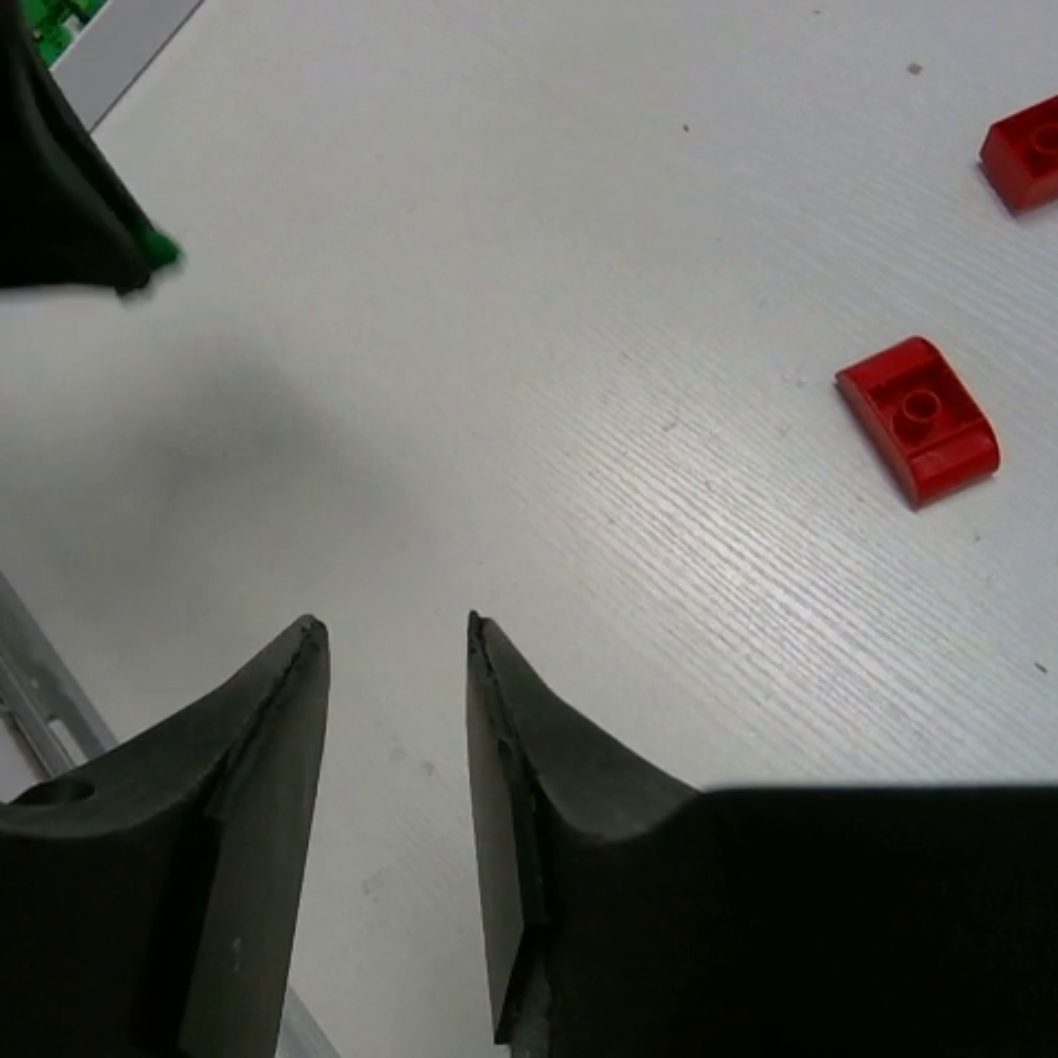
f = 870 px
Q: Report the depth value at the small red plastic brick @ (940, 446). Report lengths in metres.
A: Relative to the camera, the small red plastic brick @ (940, 446) sits at a depth of 0.324 metres.
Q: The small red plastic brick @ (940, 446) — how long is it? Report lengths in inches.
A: Judging from the image, the small red plastic brick @ (940, 446) is about 2.4 inches long.
